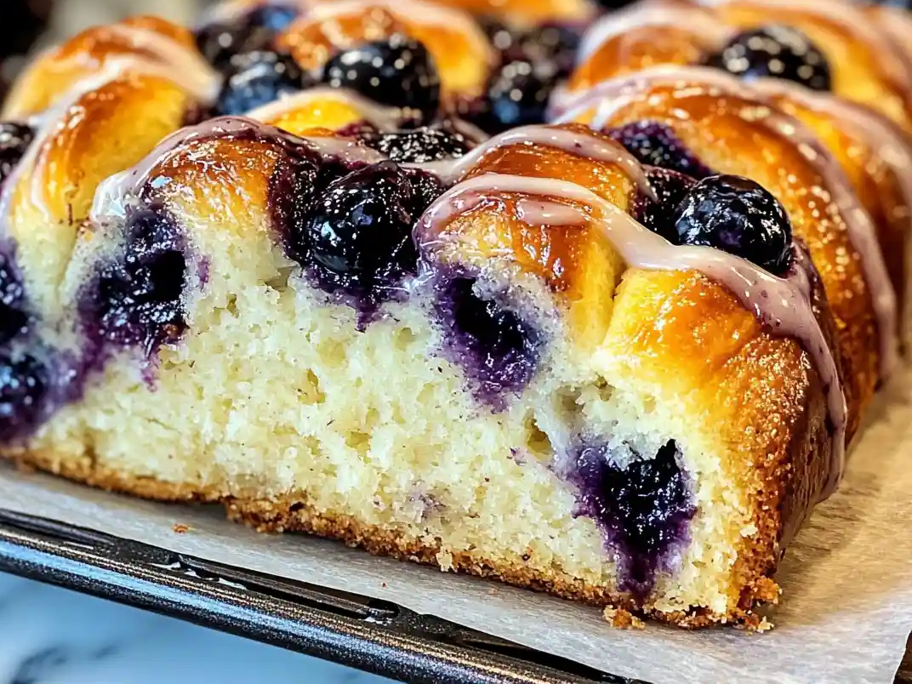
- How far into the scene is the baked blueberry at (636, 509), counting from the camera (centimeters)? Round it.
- The depth is 23 cm.
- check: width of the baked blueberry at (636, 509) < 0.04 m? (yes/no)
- yes
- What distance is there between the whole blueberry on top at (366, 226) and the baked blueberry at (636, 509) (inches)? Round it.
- About 2 in, straight-line.
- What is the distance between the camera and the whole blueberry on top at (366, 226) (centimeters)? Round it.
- 23 cm, roughly.
